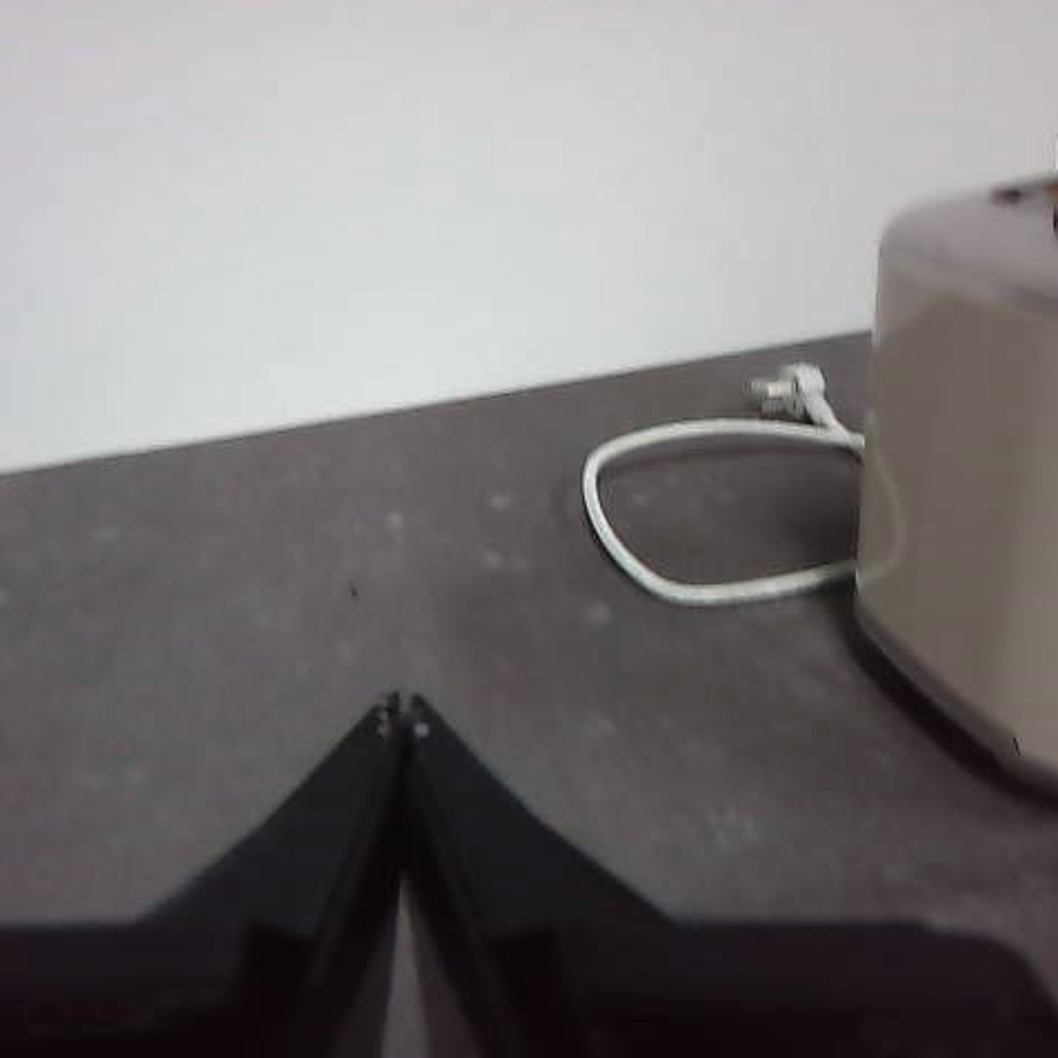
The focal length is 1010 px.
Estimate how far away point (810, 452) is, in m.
0.612
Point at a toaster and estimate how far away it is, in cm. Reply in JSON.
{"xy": [985, 458], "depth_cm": 31.3}
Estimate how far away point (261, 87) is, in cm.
67.6
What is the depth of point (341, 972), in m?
0.086
